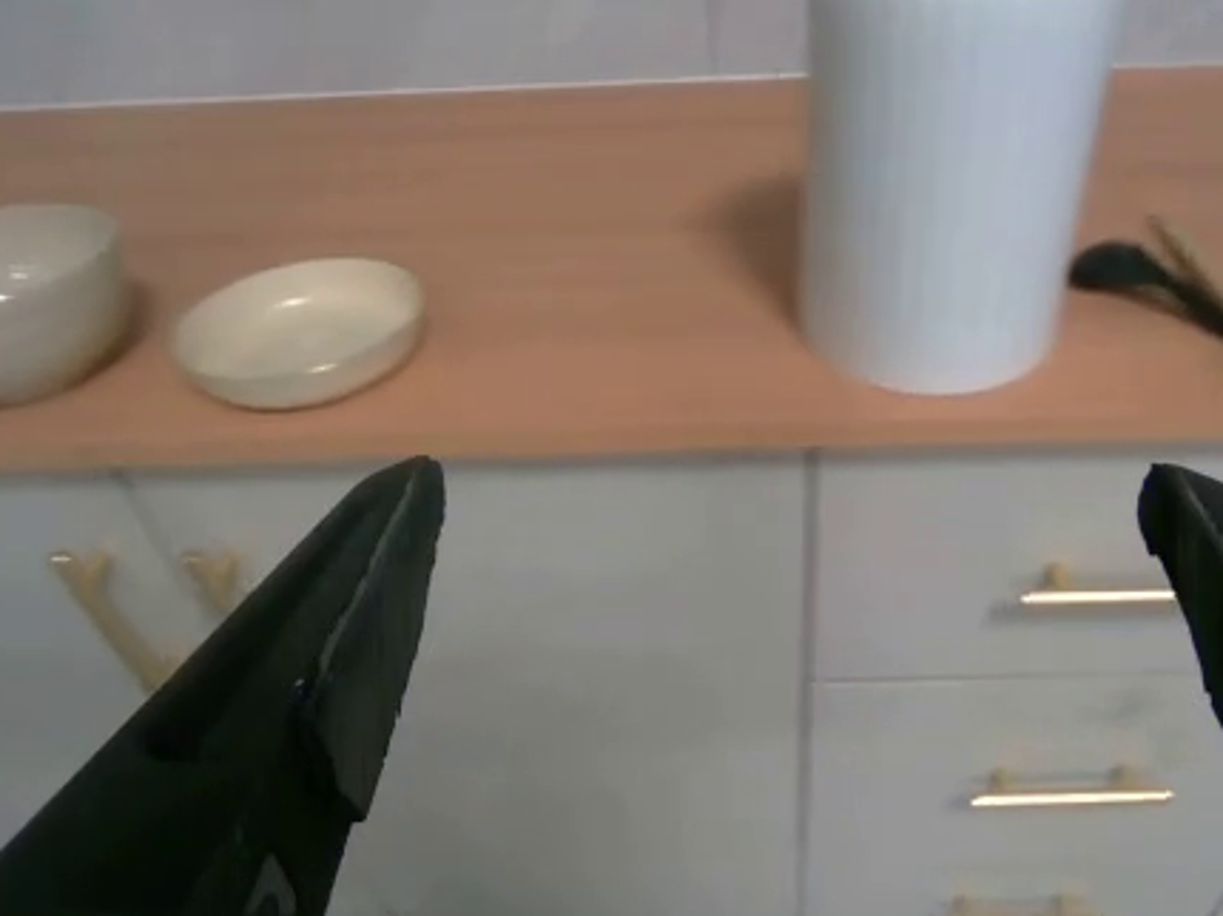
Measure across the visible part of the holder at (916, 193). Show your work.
Physical size: about 13.5 cm
Edge pixels: (805, 190), (1081, 199)
Size in the image = sqrt((1081 - 805)^2 + (199 - 190)^2) = 276 px
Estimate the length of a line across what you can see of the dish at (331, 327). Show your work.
Physical size: about 13.8 cm
Edge pixels: (179, 366), (425, 304)
Size in the image = sqrt((425 - 179)^2 + (366 - 304)^2) = 254 px
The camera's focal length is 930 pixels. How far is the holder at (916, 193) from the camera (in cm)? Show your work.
Distance = focal length * physical size / size in the image = 930 * 13.5 / 276 = 45.5 cm
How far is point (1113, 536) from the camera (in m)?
0.555
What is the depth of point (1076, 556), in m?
0.568
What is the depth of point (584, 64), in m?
0.928
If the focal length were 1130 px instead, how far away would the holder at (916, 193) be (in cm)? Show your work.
Distance = focal length * physical size / size in the image = 1130 * 13.5 / 276 = 55.3 cm
